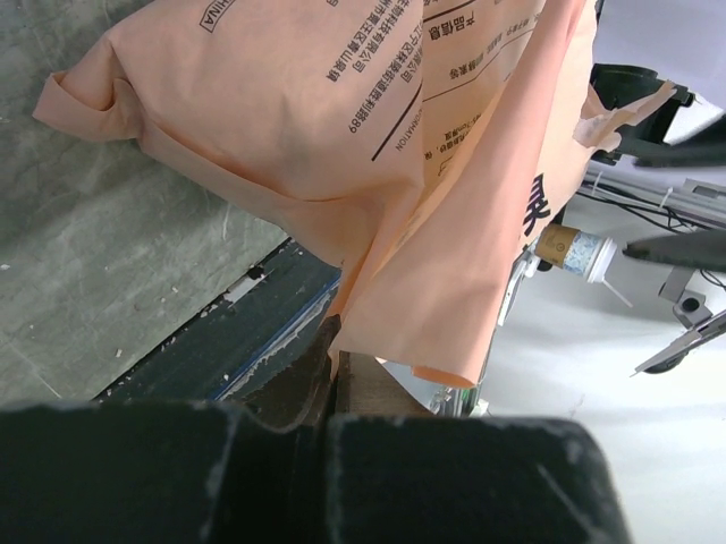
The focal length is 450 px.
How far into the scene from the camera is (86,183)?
0.170 metres

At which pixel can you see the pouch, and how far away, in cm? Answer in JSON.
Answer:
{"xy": [342, 126], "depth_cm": 13.6}

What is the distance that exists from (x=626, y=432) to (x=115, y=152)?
1353mm

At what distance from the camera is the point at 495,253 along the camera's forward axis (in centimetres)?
10.3

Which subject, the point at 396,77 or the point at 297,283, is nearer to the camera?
the point at 396,77

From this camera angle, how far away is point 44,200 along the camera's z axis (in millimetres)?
160

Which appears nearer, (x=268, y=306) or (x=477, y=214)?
(x=477, y=214)

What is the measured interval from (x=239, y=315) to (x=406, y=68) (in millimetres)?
184

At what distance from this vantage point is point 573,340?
112.8cm

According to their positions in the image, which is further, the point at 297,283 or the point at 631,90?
the point at 631,90

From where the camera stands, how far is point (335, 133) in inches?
5.38

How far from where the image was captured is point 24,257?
0.162m

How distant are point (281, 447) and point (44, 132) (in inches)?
6.39

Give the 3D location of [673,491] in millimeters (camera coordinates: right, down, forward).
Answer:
(812, 564, 1144)

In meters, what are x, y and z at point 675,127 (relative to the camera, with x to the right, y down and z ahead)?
(0.290, -0.137, 0.406)

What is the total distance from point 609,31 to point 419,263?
74.4 centimetres

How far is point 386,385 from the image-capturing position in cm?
8.9

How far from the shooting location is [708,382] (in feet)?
3.087
